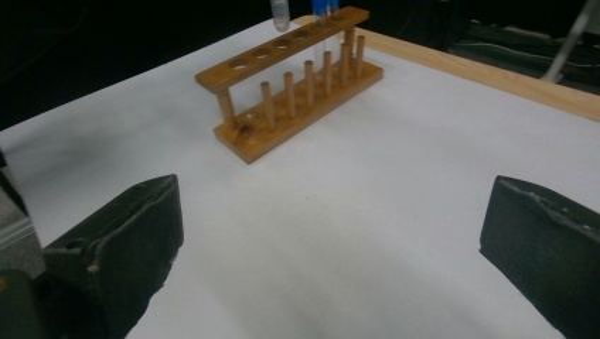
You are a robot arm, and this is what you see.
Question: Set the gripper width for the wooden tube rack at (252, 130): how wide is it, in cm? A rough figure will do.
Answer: About 10 centimetres.

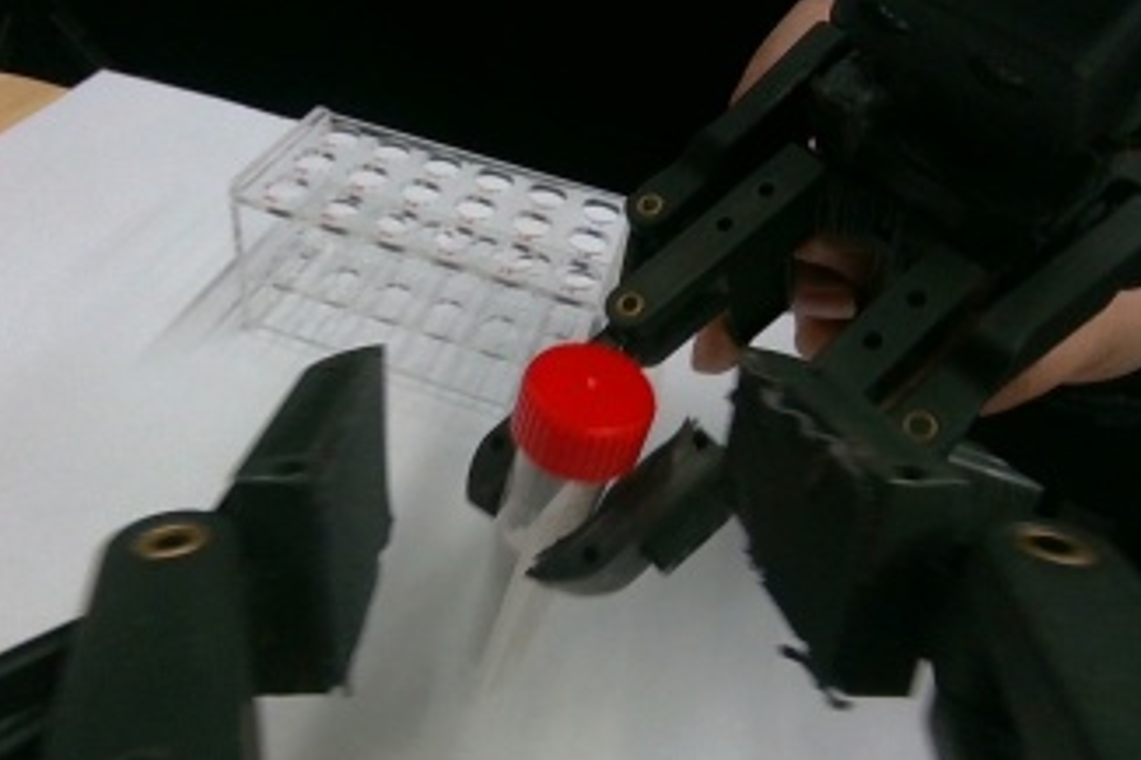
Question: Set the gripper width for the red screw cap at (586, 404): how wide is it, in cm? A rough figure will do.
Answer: About 2 centimetres.

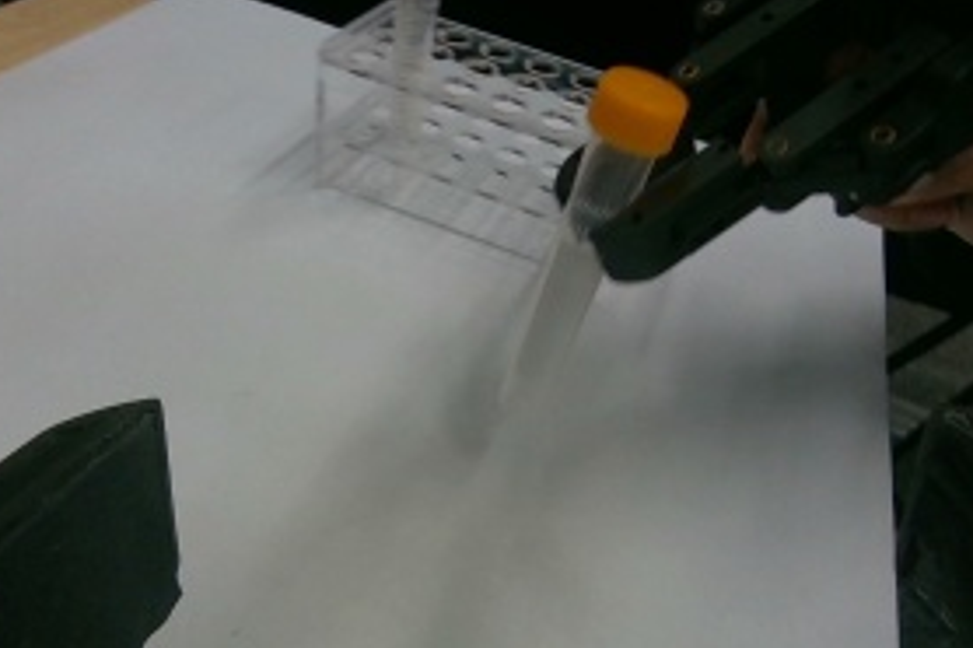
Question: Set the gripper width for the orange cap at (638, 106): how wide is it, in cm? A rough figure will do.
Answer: About 2 centimetres.

